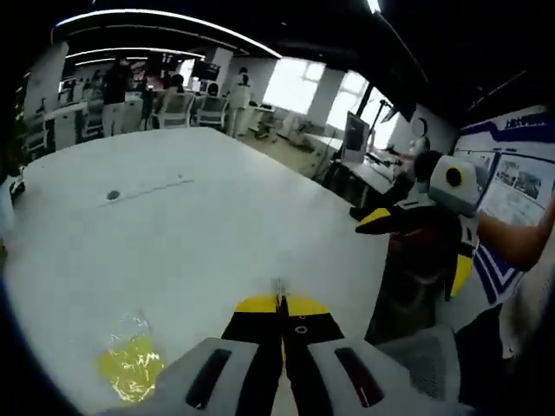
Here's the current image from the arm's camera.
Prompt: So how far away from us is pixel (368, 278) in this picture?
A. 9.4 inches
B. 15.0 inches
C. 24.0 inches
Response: B. 15.0 inches

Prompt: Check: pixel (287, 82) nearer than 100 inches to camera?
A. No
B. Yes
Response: A. No

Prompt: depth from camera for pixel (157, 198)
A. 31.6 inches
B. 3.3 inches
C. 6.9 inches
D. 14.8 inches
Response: D. 14.8 inches

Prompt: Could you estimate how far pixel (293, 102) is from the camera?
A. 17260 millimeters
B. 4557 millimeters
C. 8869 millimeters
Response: B. 4557 millimeters

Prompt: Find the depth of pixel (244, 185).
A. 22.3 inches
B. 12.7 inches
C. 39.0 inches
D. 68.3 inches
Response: A. 22.3 inches

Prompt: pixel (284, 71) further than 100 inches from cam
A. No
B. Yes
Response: B. Yes

